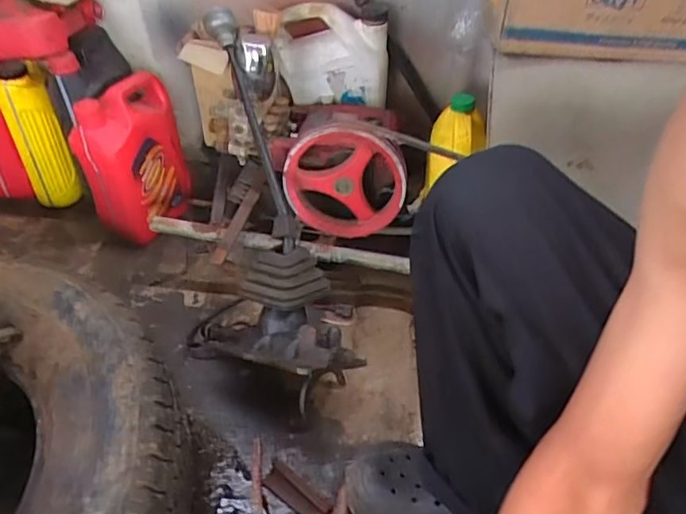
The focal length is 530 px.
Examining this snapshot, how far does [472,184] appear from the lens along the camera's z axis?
0.403 metres

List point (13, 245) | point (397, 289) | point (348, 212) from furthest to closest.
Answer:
1. point (13, 245)
2. point (397, 289)
3. point (348, 212)

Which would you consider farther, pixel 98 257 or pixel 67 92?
pixel 98 257

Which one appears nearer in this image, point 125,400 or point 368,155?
point 125,400

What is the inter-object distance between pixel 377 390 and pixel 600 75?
1.727ft

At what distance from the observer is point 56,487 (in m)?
0.549

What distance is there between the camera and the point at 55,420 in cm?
61.1

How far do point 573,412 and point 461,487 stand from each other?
263 millimetres

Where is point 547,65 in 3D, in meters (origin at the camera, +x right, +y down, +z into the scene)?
(0.275, -0.258, 0.715)

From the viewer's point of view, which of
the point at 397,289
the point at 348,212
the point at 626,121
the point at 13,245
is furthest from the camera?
the point at 13,245

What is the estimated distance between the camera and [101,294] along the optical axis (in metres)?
0.717

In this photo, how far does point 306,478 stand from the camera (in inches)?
27.61

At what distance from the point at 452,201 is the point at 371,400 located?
0.456 metres

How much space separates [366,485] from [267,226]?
426 millimetres

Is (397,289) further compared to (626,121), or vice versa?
(397,289)

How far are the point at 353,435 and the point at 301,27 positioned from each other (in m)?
0.673

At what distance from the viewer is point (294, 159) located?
78.5cm

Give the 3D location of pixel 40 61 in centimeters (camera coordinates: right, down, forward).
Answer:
(-52.0, -33.6, 91.4)

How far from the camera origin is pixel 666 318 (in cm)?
28.9

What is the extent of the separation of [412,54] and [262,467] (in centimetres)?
73.5

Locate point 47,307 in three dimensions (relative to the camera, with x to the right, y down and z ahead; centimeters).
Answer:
(-39.3, 6.7, 70.7)

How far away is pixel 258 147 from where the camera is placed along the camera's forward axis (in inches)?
33.19

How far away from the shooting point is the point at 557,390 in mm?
417
